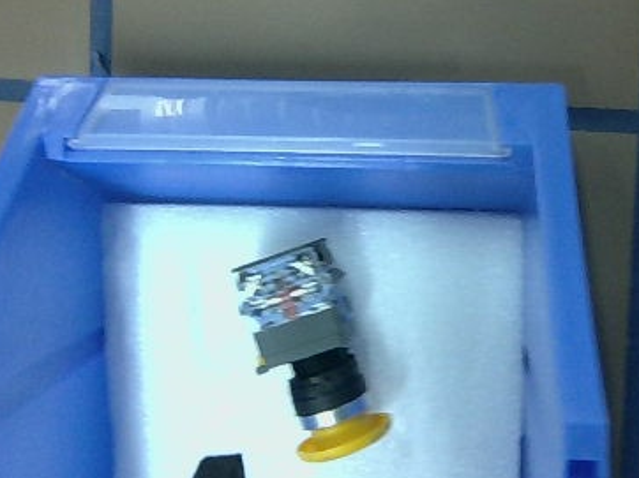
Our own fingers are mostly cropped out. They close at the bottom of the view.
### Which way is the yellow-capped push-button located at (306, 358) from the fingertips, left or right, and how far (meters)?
left: 0.05 meters

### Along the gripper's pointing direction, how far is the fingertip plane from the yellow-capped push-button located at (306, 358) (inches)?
approximately 6 inches

